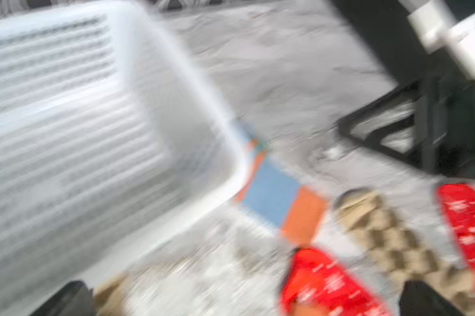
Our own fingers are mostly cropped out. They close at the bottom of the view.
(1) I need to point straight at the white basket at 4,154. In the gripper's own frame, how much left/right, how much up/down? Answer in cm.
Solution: left by 26.4, down by 10.2
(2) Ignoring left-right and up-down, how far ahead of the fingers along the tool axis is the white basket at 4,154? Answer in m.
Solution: 0.235
